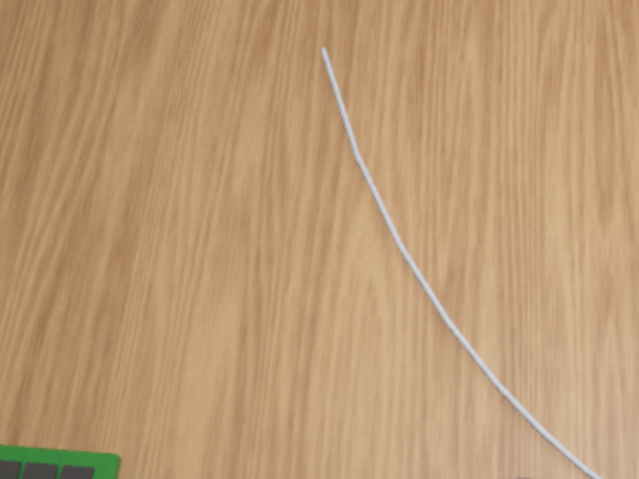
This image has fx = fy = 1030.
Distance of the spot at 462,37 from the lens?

approx. 695 millimetres

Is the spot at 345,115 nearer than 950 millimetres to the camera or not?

yes

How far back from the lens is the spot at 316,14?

approx. 708 millimetres

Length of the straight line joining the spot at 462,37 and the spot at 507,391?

approx. 254 millimetres

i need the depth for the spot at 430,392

approx. 578 millimetres

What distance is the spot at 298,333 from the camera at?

approx. 600 millimetres

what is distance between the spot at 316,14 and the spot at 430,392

approx. 279 millimetres

